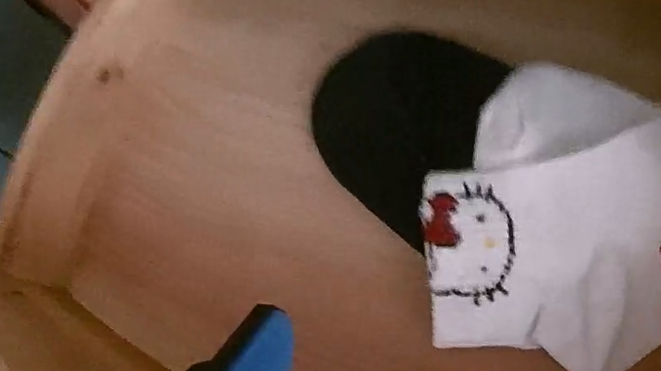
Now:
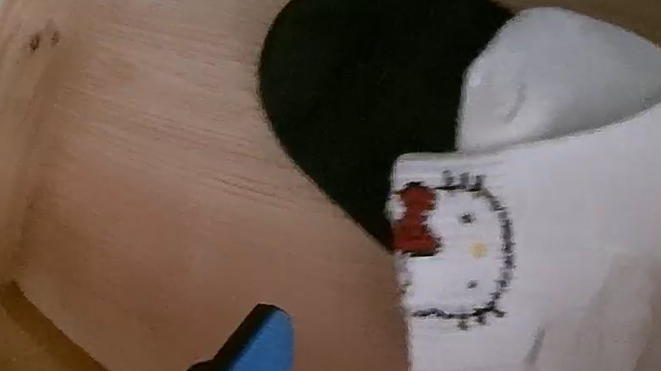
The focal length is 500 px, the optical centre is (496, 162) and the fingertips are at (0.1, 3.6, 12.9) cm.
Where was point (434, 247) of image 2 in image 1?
[455, 240]
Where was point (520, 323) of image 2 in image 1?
[522, 301]
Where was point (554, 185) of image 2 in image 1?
[547, 193]
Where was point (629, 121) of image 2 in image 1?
[605, 145]
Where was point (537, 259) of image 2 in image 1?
[534, 249]
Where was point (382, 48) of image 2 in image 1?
[414, 93]
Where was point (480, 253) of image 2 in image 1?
[491, 245]
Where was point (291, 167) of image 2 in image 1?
[334, 182]
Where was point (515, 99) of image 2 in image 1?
[518, 130]
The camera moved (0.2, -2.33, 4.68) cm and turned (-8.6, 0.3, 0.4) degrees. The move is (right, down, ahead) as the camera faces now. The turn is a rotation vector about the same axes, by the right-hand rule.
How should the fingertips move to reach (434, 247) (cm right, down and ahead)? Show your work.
Match in image 1: (455, 240)
Lens distortion: small
Corrected for the turn = (455, 240) rotated by (8.6, -0.3, -0.4) degrees = (453, 165)
Shift in y = 165 - 247 = -82 px
Pixels from centre = 165 - 162 = 3 px
Depth = (focal length * move down - pixels from centre * move ahead) / shift = (500 * (-2.33) - 3 * 4.68) / (-82) = (-1165 - 14.04) / (-82) = -1179.04 / (-82) = 14.4 cm
Right of the camera = (x - centre x) * depth / focal length = (434 - 496) * 14.4 / 500 = -1.8 cm
Down from the camera = (y - centre y) * depth / focal length = (247 - 162) * 14.4 / 500 = 2.4 cm
From the fingertips = (right, down, depth) - fingertips = (-1.8, 2.4, 14.4) - (0.1, 3.6, 12.9) = (-1.9, -1.2, 1.5) cm
Between the fingers? no
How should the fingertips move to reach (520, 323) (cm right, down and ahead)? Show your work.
Match in image 1: (522, 301)
Lens distortion: small
Corrected for the turn = (522, 301) rotated by (8.6, -0.3, -0.4) degrees = (519, 223)
Shift in y = 223 - 323 = -100 px
Pixels from centre = 223 - 162 = 61 px
Depth = (focal length * move down - pixels from centre * move ahead) / shift = (500 * (-2.33) - 61 * 4.68) / (-100) = (-1165 - 285.48) / (-100) = -1450.48 / (-100) = 14.5 cm
Right of the camera: about 0.7 cm
Down from the camera: about 4.8 cm
From the fingertips = (right, down, depth) - fingertips = (0.7, 4.8, 14.5) - (0.1, 3.6, 12.9) = (0.6, 1.2, 1.6) cm
Between the fingers? maybe
